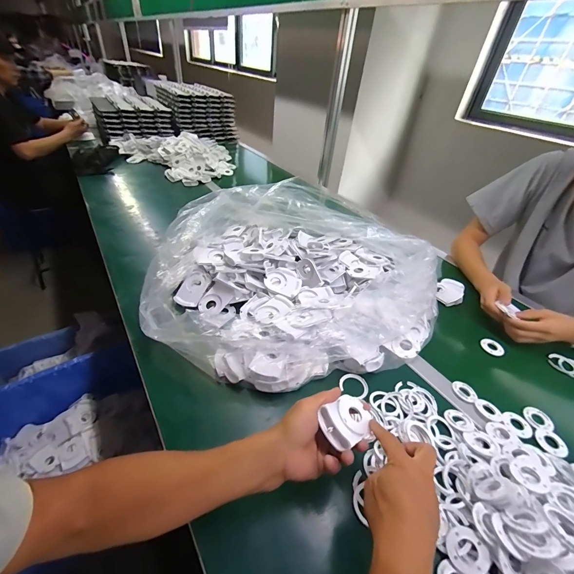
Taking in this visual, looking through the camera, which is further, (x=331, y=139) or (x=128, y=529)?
(x=331, y=139)

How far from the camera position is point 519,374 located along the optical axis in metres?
0.918

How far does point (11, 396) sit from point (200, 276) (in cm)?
63.9

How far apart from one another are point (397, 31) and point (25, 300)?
263.7cm

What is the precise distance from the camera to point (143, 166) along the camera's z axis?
1380 mm

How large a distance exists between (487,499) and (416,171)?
183.1 centimetres

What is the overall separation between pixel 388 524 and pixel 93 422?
34.91 inches

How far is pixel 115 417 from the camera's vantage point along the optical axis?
865mm

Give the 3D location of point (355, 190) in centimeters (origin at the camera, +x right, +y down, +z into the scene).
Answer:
(44.2, -61.6, 184.4)

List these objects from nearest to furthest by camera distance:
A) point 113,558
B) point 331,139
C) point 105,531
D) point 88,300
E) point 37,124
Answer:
point 105,531
point 113,558
point 331,139
point 37,124
point 88,300

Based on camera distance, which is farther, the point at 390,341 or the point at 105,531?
the point at 390,341

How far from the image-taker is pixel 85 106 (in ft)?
6.569

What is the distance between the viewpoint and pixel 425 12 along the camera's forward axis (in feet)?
4.198

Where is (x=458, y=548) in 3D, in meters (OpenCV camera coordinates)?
(0.206, 0.314, 0.345)

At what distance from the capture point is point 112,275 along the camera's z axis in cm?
74.4

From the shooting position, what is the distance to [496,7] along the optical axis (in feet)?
4.195

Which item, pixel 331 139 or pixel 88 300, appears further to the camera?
pixel 88 300

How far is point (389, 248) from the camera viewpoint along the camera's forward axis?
757mm

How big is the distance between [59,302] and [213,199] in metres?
1.884

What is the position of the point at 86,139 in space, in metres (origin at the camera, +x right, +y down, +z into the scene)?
(-1.166, -0.860, 1.674)

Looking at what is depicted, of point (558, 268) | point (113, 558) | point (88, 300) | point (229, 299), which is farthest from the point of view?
point (88, 300)

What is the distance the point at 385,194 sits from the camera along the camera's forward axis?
1938mm

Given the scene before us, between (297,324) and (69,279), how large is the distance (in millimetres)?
2167
